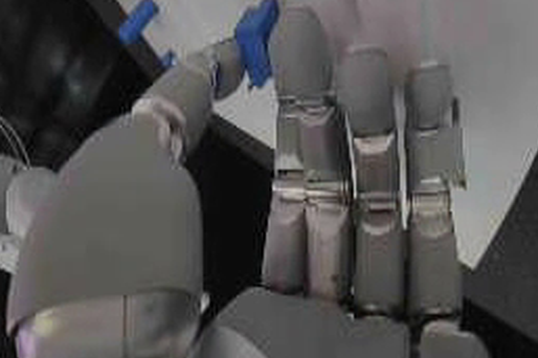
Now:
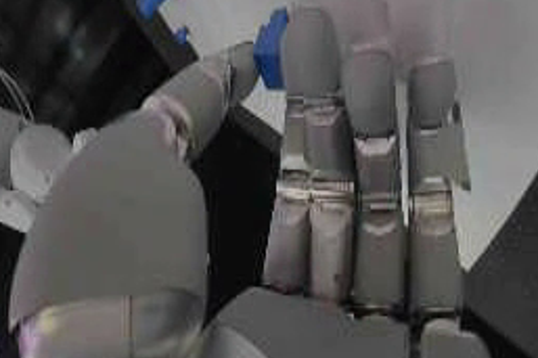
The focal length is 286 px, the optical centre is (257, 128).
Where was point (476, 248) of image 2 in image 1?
[476, 245]
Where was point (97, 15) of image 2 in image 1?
[91, 50]
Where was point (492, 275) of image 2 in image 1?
[501, 267]
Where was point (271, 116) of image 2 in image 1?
[264, 132]
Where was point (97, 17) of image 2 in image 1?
[91, 52]
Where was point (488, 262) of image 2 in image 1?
[495, 255]
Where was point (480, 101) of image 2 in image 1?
[467, 87]
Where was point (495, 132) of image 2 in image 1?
[486, 119]
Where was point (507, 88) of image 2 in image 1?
[494, 69]
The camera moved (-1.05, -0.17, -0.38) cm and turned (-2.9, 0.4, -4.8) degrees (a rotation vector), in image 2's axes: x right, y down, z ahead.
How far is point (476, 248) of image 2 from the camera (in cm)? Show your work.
In image 1: (476, 245)
Lens distortion: too large to triangulate
Depth ≈ 16.4 cm
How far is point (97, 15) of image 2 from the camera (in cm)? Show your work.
In image 1: (91, 50)
Lens distortion: too large to triangulate
Depth ≈ 58.0 cm
